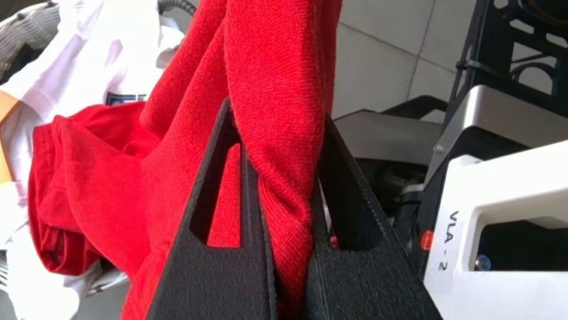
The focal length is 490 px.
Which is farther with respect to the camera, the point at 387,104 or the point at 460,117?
the point at 387,104

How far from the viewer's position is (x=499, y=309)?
40.5 cm

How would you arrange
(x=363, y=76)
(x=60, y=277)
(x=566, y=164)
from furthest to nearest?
(x=363, y=76) > (x=60, y=277) > (x=566, y=164)

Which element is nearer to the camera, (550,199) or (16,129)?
(550,199)

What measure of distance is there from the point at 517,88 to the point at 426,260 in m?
0.229

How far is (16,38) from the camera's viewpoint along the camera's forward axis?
0.608 m

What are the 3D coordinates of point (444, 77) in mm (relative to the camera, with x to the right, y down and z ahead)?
(362, -192, 1150)

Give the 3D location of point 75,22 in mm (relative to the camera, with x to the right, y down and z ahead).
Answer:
(-265, -174, 584)

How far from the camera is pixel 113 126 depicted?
0.564 m

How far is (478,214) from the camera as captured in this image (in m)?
0.491

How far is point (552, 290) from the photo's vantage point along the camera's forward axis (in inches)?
14.31

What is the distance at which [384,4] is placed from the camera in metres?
1.148

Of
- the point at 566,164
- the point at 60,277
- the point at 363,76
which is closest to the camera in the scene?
the point at 566,164

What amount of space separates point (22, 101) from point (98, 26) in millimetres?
133

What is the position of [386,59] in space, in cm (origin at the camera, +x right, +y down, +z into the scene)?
(22.7, -22.9, 111.8)

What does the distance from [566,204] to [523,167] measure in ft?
0.154

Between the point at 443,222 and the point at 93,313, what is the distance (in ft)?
2.084

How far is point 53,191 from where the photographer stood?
54.4 cm

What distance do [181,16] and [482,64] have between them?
374 millimetres

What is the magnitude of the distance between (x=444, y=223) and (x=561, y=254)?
4.97 inches

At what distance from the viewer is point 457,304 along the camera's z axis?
0.460 metres

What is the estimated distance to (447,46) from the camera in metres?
1.166

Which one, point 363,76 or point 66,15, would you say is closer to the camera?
point 66,15
